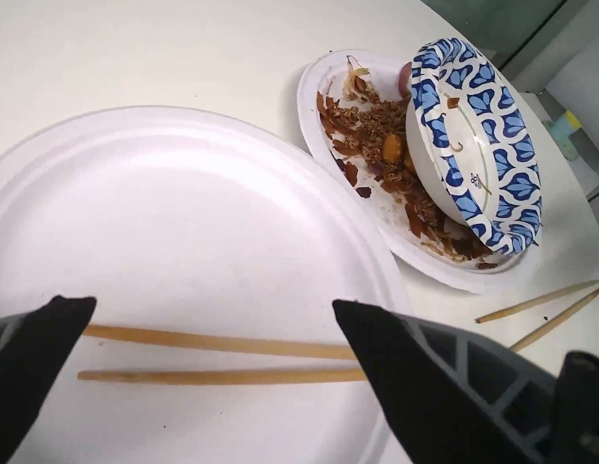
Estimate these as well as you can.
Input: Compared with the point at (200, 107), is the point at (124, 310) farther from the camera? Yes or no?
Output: no
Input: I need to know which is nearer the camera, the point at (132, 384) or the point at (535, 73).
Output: The nearer one is the point at (132, 384).
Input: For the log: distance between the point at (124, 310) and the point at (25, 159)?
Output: Somewhere around 9.7 centimeters.
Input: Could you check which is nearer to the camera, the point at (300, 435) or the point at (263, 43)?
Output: the point at (300, 435)
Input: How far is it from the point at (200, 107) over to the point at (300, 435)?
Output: Straight line: 22.4 centimeters.
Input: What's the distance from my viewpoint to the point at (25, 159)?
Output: It's about 17.8 centimeters away.
